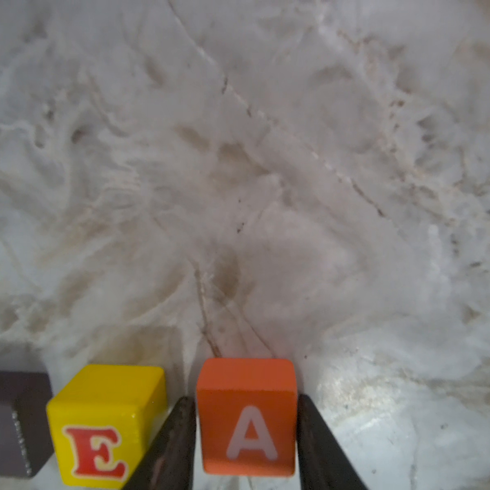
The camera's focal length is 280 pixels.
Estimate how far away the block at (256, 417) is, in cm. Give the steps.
True size ≈ 2.9 cm
Opposite edges: (199, 416), (296, 418)
Size in the image = sqrt((296 - 199)^2 + (418 - 416)^2) = 97 px
Depth = focal length * true size / size in the image = 280 * 2.9 / 97 = 8.4 cm
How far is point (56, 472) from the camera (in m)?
0.110
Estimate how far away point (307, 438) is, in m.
0.075
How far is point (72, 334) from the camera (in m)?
0.095
